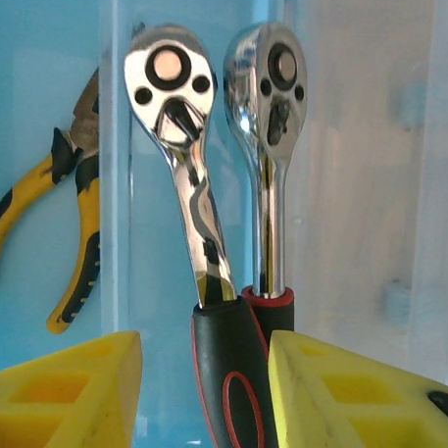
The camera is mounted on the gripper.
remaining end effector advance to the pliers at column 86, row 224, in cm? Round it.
10 cm
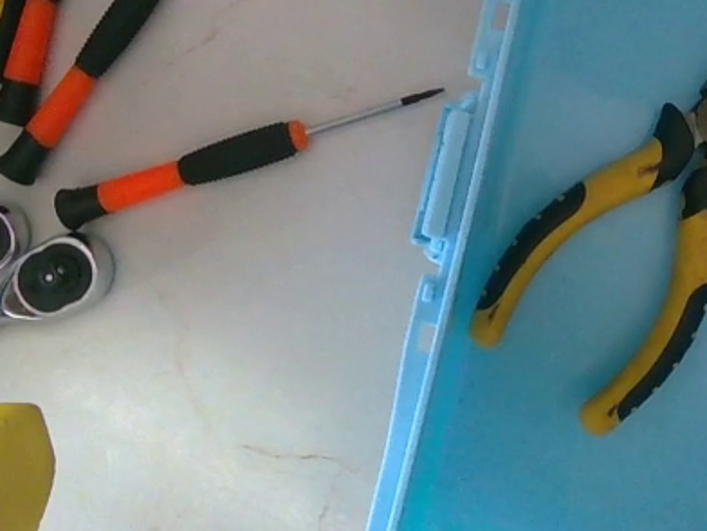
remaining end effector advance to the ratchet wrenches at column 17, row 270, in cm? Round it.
14 cm
